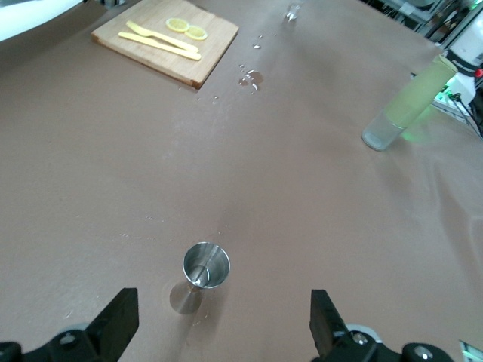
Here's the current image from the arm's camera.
[INFO] the shiny metal cup located at (205, 262) sideways distance from gripper (centimeters; use signs: + is right): -3.0
[INFO] tool tip to the shiny metal cup located at (205, 262) along axis (centimeters): 14.0
